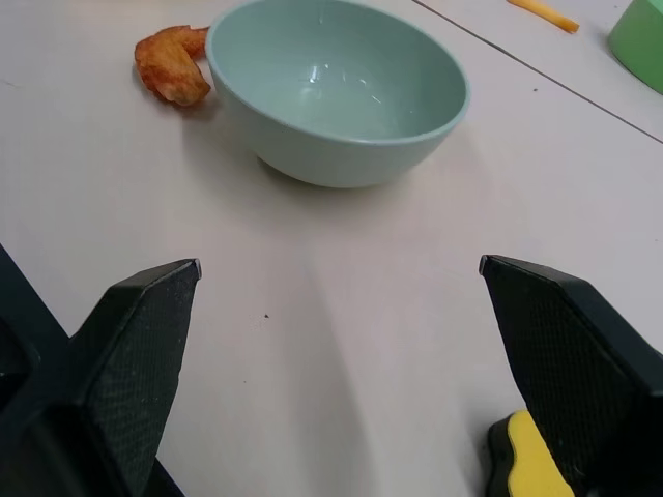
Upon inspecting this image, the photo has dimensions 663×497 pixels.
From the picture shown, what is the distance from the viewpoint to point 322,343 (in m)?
0.171

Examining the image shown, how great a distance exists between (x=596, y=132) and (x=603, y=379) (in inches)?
12.69

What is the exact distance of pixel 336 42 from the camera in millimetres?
243

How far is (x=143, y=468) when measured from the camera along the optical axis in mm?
69

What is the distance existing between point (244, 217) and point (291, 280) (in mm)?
40

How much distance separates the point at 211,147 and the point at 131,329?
0.575 feet

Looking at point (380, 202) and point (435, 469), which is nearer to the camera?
point (435, 469)

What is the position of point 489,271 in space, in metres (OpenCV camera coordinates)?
(0.040, 0.006, 0.100)

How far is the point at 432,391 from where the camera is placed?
16.7 cm

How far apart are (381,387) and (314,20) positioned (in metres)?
0.202

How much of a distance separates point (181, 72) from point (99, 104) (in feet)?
0.167

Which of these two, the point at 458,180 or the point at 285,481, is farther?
the point at 458,180

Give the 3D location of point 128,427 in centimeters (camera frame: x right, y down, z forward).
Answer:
(-3.1, 2.8, 6.3)

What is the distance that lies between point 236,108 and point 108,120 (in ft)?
0.314

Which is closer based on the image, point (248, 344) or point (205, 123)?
point (248, 344)

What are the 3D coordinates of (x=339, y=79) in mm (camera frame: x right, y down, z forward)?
(8, -104, 250)

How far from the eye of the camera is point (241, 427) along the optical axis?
14.6 centimetres

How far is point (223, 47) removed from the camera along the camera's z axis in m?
0.196

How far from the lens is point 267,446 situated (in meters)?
0.143

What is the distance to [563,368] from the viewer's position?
7.0cm

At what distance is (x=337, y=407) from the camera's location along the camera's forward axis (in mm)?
156
